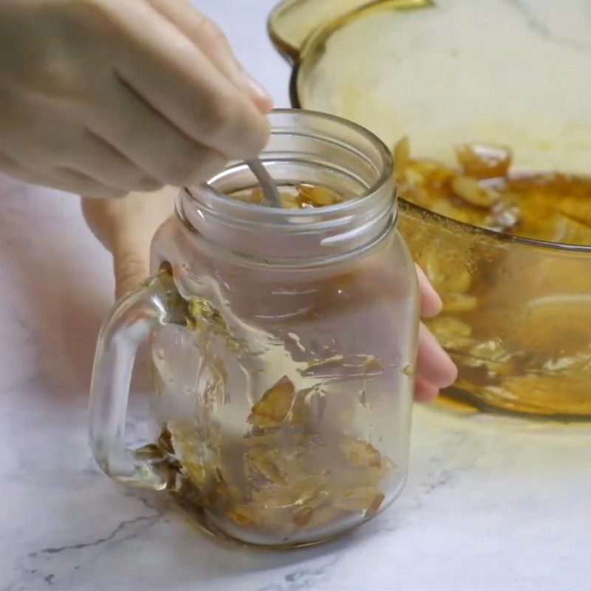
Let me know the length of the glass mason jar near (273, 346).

14 centimeters end to end.

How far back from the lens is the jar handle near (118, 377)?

Roughly 39 centimeters.

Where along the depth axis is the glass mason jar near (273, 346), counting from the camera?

Estimated at 39 centimeters.

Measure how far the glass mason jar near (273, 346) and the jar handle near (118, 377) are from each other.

It's about 5 centimeters.

